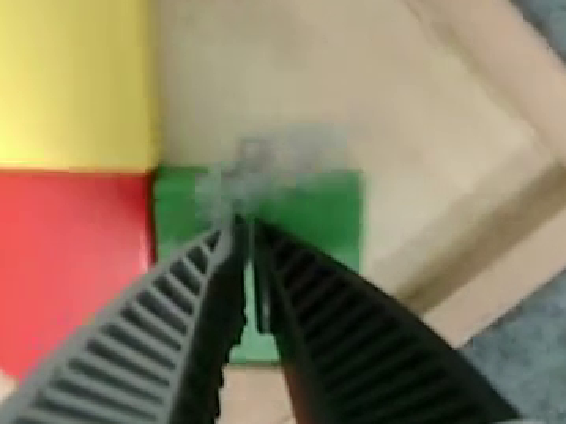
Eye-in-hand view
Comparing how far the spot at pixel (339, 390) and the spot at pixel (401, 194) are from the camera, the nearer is the spot at pixel (339, 390).
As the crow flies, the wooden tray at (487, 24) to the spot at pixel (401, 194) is 0.032 meters.
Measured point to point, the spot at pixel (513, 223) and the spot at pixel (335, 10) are 0.046 meters apart.
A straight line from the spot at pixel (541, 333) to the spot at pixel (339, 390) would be 0.058 meters long.
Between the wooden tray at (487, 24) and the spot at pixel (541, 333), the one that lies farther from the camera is the spot at pixel (541, 333).
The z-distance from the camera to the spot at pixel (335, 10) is 0.106 meters.
